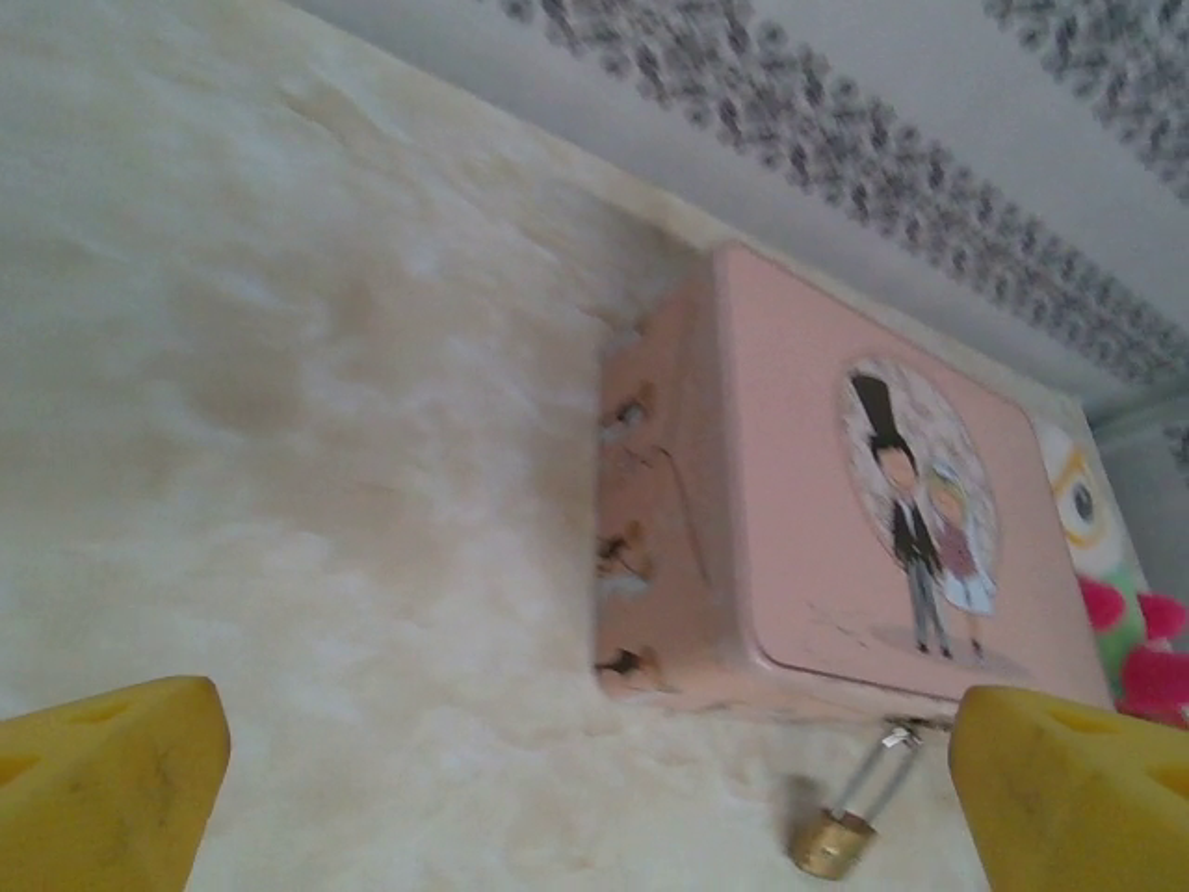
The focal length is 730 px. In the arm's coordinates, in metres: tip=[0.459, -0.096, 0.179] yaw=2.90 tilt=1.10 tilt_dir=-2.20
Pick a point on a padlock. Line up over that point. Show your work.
Padlock: at (835, 842)
Going straight down, the gripper lands at: (254, 794)
Offset right in the image ≈ 0.226 m
Offset up in the image ≈ -0.009 m
Image right, in the arm's axes = (cos(yaw), sin(yaw)) = (cos(2.90), sin(2.90)) = (-0.971, 0.239)
Image up, in the arm's axes = (-sin(yaw), cos(yaw)) = (-0.239, -0.971)
Move = offset right * image right + offset up * image up = 0.226 * (-0.971, 0.239) + (-0.009) * (-0.239, -0.971) = (-0.217, 0.063) m
New position = tip + move = (0.459, -0.096) + (-0.217, 0.063) = (0.242, -0.033) m
Distance to move = sqrt((-0.217)^2 + 0.063^2) = 0.226 m
Lined up to begin with (within 0.02 m)? 0.226 >= 0.02, so no
